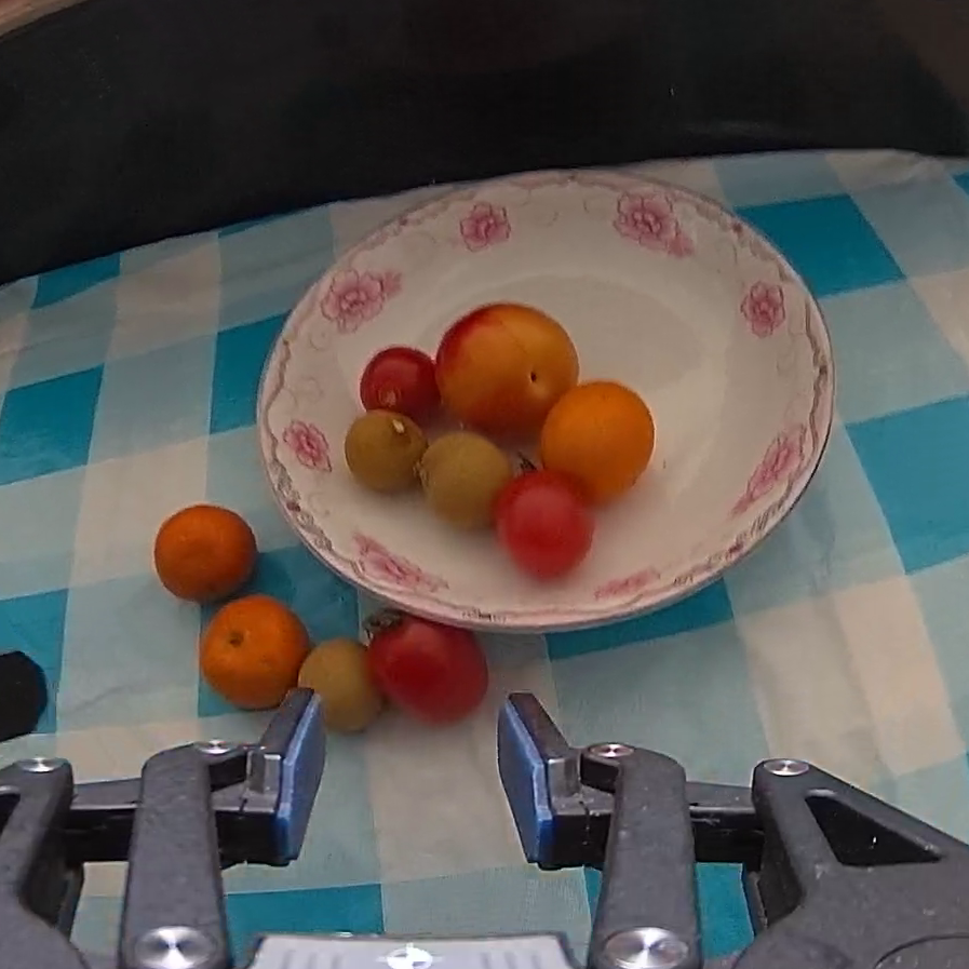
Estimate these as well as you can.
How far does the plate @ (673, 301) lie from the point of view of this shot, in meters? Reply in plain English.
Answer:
The plate @ (673, 301) has a depth from the camera of 0.266 meters.
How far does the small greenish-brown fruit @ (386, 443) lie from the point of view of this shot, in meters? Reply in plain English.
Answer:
The small greenish-brown fruit @ (386, 443) has a depth from the camera of 0.244 meters.
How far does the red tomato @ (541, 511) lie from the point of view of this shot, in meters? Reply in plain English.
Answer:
The red tomato @ (541, 511) has a depth from the camera of 0.215 meters.
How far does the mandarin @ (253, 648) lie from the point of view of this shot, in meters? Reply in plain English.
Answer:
The mandarin @ (253, 648) has a depth from the camera of 0.227 meters.
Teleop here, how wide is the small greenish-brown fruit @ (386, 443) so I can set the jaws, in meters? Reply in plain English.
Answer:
The true width of the small greenish-brown fruit @ (386, 443) is 0.024 meters.
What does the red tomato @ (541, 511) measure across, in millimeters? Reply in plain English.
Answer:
The true width of the red tomato @ (541, 511) is 25 millimeters.
